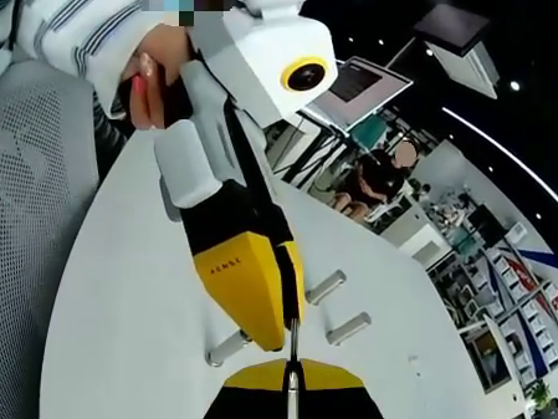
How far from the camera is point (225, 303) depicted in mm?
97

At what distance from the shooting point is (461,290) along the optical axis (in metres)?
3.847

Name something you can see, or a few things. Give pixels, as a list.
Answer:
- thin cotter pin (293, 343)

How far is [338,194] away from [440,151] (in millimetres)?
4868

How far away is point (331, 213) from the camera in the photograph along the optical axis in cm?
69.6

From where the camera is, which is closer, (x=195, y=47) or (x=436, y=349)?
(x=195, y=47)

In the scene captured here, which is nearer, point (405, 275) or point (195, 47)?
point (195, 47)

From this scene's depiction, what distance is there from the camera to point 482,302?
3.614 metres

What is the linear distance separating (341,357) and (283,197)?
35.2 centimetres

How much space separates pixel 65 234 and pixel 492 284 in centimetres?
563.1

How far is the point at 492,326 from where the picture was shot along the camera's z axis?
2.053 m

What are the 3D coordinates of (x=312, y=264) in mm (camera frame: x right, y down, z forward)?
(58, 94, 447)

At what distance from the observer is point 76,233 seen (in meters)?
0.230

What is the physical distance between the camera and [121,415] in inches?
4.71

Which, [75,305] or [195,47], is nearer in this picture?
[195,47]

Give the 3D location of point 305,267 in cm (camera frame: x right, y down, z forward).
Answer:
(4.3, 9.5, 42.3)

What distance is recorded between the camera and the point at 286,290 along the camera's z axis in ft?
0.399

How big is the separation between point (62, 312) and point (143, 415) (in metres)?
0.105
